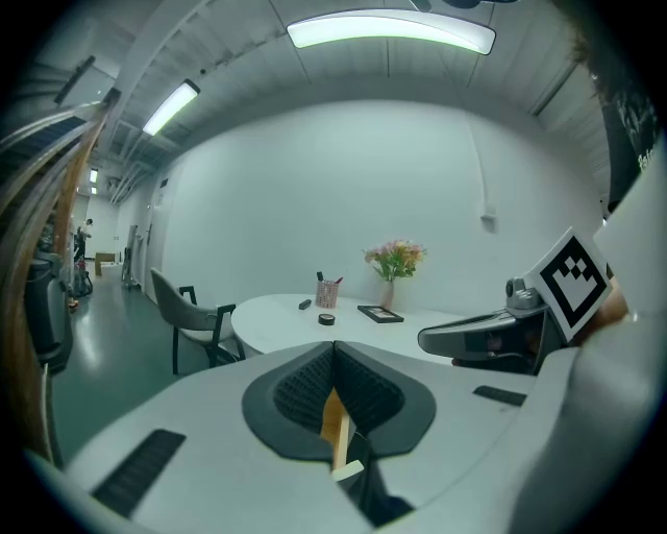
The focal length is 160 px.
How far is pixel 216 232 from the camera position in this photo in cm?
115.2

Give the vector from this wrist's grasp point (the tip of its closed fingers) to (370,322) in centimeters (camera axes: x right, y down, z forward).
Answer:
(11.9, 14.4, 39.1)

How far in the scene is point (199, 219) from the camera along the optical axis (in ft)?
4.05

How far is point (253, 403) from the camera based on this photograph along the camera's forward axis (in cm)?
4.3

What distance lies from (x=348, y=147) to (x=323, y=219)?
0.52m

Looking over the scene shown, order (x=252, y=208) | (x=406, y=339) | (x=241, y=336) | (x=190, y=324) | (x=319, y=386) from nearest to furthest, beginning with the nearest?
(x=319, y=386) → (x=241, y=336) → (x=406, y=339) → (x=190, y=324) → (x=252, y=208)

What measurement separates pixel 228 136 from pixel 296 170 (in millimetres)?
1155

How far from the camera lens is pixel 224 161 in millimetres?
1194

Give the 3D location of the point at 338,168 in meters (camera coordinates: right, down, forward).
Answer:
(0.035, -0.600, 0.900)

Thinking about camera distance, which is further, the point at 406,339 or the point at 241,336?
the point at 406,339

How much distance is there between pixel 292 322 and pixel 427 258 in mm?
732

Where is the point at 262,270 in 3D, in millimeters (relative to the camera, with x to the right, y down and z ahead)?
(-473, 45, 1005)

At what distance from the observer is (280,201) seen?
0.99m

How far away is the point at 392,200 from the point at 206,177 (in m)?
1.78

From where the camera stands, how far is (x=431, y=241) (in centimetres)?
75.8

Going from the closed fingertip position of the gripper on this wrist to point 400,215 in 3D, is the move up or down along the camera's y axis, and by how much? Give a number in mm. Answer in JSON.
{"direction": "up", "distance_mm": 320}

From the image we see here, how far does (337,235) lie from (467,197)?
807mm

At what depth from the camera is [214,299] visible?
1.13 m

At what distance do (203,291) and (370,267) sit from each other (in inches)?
55.98

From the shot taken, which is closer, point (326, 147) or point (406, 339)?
point (406, 339)

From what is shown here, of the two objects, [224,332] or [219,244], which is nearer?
[224,332]

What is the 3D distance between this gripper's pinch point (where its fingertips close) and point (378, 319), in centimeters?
45.0

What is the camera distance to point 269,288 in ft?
3.23

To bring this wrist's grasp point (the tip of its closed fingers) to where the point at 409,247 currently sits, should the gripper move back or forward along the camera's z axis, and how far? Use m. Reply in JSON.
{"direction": "forward", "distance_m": 0.507}

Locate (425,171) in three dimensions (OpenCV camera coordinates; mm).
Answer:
(548, -545, 772)

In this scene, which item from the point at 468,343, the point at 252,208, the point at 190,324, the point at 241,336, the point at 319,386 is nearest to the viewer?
the point at 319,386

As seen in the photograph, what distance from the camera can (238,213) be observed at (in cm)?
109.0
